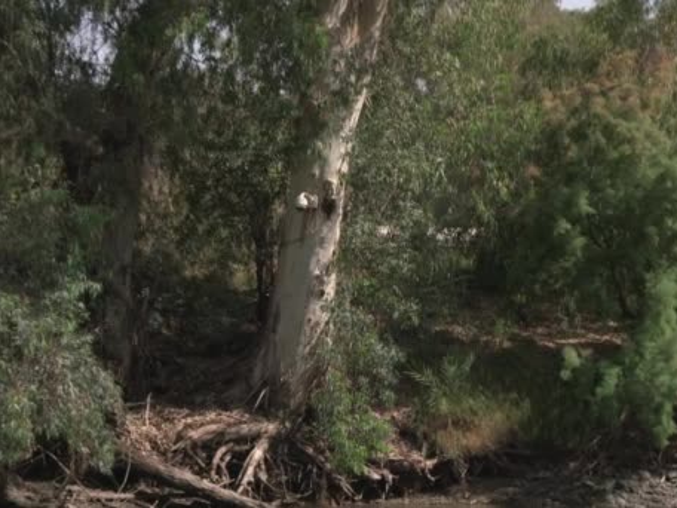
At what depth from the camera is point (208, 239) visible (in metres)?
21.1

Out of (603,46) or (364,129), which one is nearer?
(364,129)

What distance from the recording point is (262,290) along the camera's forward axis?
21406 millimetres

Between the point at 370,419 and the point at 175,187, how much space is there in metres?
5.28

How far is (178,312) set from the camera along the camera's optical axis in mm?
21342

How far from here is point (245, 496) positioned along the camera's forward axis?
55.1 ft

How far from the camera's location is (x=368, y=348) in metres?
17.8

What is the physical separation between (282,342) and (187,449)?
2.21m

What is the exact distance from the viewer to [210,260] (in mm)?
21368

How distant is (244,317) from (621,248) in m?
6.61

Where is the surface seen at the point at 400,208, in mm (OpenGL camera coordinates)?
(920, 676, -18819)

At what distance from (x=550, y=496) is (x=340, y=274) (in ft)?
14.7

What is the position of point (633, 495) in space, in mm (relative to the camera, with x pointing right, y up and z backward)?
(4351, -3562, -18580)

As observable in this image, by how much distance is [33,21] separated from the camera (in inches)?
627

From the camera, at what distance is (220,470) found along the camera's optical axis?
17.4 meters

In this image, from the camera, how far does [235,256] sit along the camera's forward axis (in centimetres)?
2139

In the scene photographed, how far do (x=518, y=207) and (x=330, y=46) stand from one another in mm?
4410

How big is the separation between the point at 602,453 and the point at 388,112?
6.06 m

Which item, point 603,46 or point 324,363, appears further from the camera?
point 603,46

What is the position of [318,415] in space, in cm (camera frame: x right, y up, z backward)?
(-28, -227, -1779)
